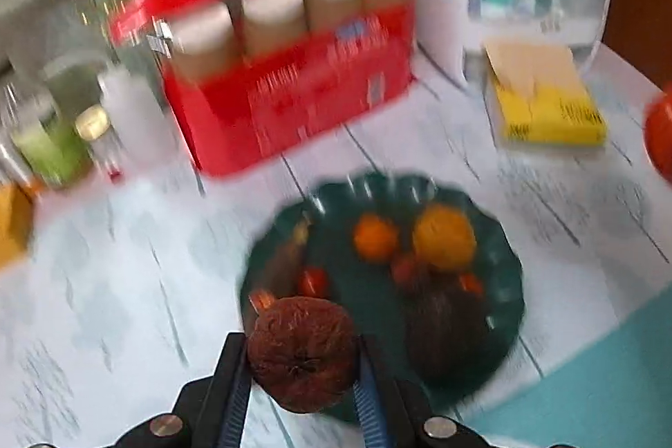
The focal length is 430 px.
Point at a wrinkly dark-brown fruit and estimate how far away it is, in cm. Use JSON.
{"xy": [303, 363], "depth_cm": 10.6}
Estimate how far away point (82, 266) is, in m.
0.436
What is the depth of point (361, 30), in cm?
37.9
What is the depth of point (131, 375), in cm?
35.4
